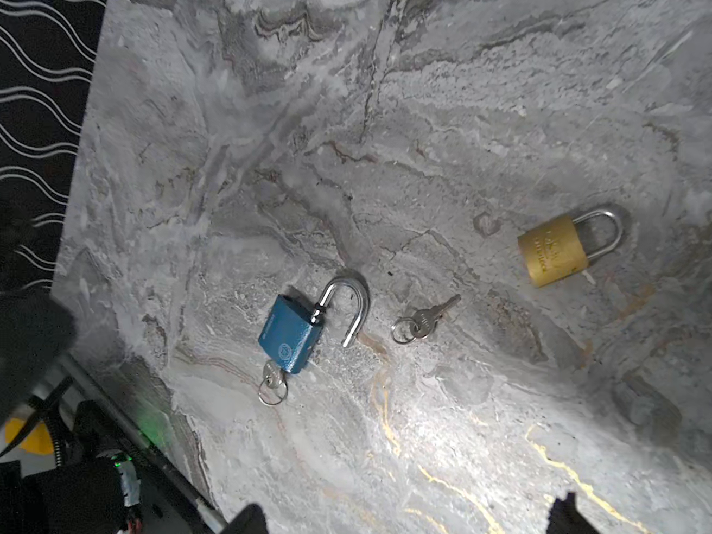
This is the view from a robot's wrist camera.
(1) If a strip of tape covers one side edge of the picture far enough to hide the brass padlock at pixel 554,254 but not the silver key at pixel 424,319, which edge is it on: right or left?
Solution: right
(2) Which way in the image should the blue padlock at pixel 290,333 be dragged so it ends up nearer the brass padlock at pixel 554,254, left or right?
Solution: right
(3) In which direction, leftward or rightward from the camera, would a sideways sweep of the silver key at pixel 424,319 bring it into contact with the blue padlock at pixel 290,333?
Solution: leftward
